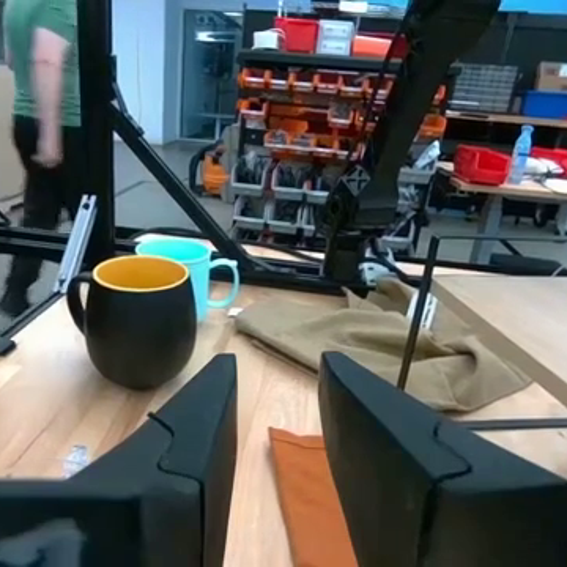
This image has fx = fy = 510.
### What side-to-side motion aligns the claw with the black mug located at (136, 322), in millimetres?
It comes to 89 millimetres to the left.

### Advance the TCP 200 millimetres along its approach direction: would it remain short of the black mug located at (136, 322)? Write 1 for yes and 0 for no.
1

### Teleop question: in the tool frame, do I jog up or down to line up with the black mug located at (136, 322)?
It's down in the gripper's frame.

